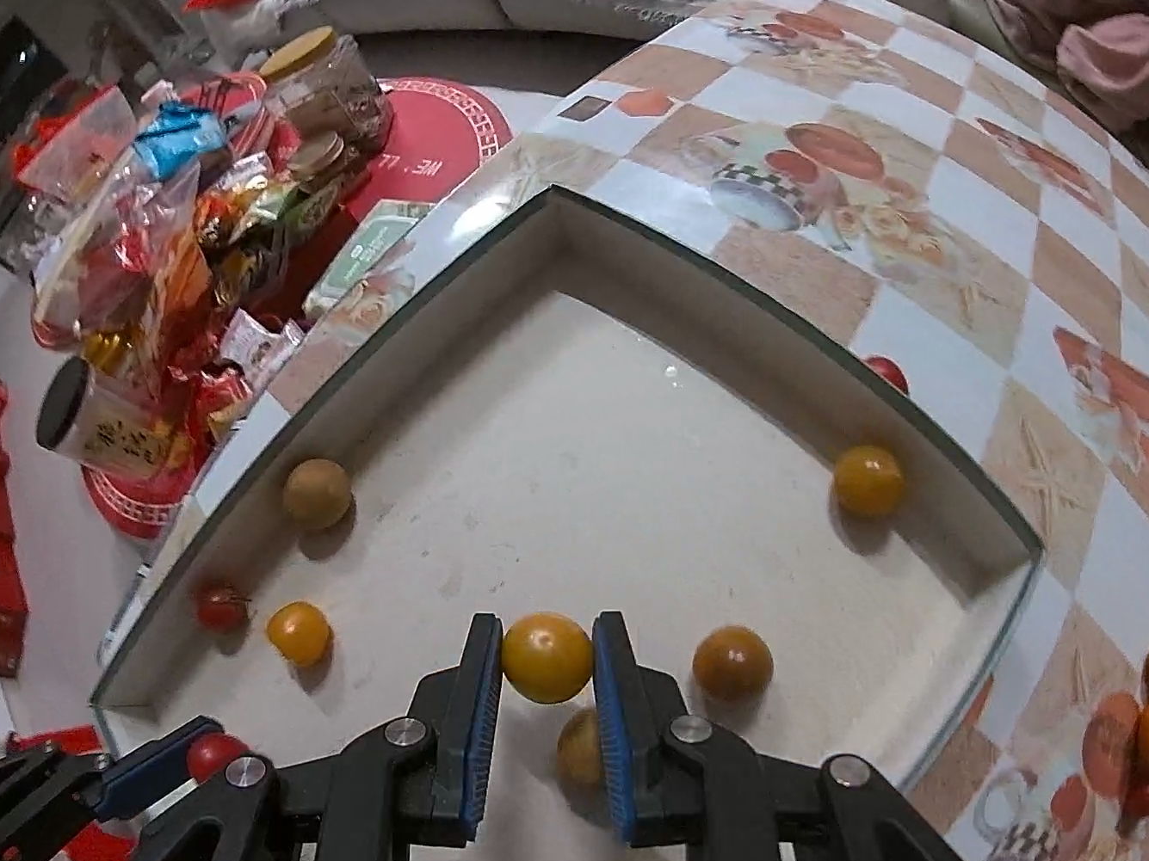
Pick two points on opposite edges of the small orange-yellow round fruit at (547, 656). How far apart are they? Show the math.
Physical size ≈ 2.0 cm
Endpoints: (547, 612), (547, 703)
Apparent size = 703 − 612 = 91 px
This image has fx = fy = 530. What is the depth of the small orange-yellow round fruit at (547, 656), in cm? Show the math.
Depth = focal length × physical size ÷ apparent size = 530 × 2.0 ÷ 91 = 11.6 cm
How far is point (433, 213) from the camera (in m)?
0.228
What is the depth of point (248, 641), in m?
0.179
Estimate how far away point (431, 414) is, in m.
0.190
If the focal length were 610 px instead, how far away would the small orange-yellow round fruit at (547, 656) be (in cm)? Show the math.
Depth = focal length × physical size ÷ apparent size = 610 × 2.0 ÷ 91 = 13.4 cm
